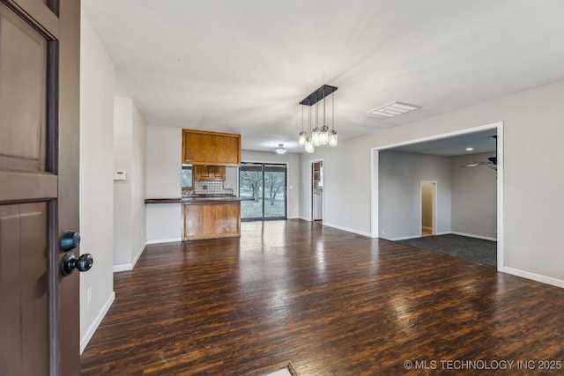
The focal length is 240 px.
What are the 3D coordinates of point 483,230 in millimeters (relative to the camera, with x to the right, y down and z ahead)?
(6009, 1262, 7086)

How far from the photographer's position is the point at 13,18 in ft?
2.08

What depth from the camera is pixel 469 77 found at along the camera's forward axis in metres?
2.85

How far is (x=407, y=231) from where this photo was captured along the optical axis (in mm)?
7133

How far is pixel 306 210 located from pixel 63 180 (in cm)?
822

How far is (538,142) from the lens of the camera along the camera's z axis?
316 cm

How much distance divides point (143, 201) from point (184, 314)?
3.02 metres

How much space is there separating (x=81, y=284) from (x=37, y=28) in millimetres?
1800

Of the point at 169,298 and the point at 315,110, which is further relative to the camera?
the point at 315,110

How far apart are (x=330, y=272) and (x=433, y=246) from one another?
4103 mm

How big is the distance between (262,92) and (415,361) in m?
3.29

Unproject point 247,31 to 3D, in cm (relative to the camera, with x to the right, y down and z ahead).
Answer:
(-30, -134, 203)

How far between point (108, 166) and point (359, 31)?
105 inches

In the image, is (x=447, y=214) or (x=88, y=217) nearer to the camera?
(x=88, y=217)

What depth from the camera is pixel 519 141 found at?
3332mm

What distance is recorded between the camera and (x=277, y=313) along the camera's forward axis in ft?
7.74

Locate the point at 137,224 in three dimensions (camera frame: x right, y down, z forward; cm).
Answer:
(-246, 62, 405)

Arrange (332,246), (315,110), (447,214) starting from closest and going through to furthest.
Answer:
(315,110)
(332,246)
(447,214)

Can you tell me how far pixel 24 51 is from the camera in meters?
0.67

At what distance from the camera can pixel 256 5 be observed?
1748mm

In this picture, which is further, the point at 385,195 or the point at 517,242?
the point at 385,195

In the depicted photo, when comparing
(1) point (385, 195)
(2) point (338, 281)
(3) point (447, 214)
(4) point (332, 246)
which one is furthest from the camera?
(3) point (447, 214)

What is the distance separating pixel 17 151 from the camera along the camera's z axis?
25.5 inches
